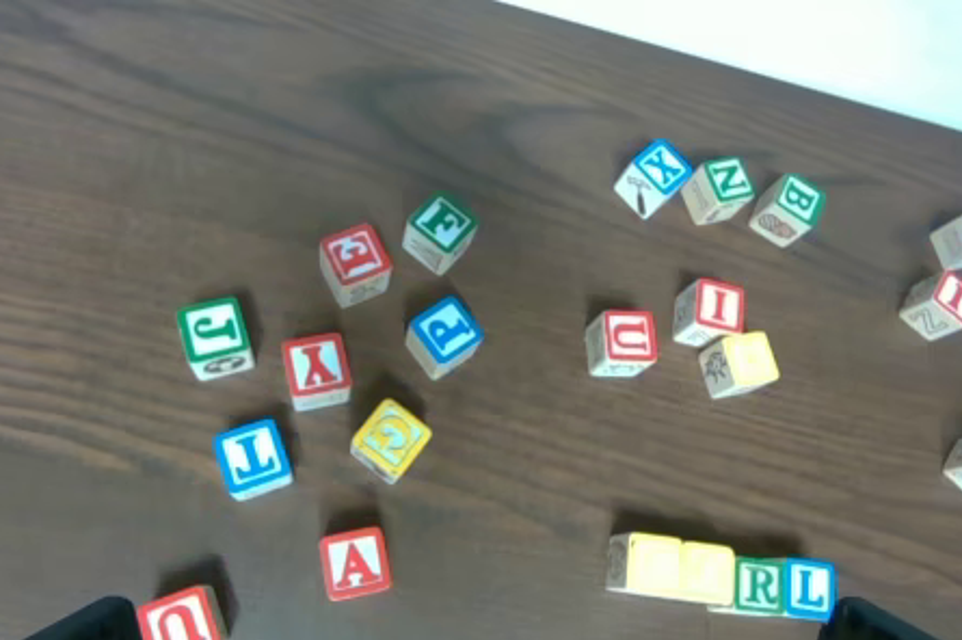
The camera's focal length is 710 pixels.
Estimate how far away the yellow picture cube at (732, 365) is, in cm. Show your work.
Real size ≈ 4.0 cm
Endpoints: (703, 375), (770, 353)
Apparent size = √((770 - 703)² + (375 - 353)²) = 71 px
Depth = focal length × real size / apparent size = 710 × 4.0 / 71 = 40.0 cm
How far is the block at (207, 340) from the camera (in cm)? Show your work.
Real size ≈ 3.0 cm
Endpoints: (185, 346), (246, 330)
Apparent size = √((246 - 185)² + (346 - 330)²) = 63 px
Depth = focal length × real size / apparent size = 710 × 3.0 / 63 = 33.8 cm
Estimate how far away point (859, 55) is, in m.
0.480
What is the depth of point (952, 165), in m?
0.523
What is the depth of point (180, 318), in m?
0.347
